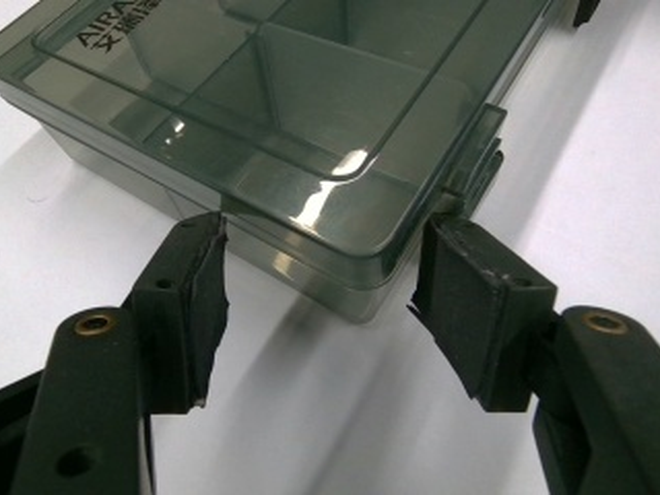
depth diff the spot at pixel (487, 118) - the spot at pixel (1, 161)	-67 mm
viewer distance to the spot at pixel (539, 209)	141 mm
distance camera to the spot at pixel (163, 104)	102 mm
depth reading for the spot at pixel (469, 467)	108 mm
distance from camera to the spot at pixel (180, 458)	110 mm
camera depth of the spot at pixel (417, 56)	102 mm
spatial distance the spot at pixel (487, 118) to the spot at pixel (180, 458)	108 mm
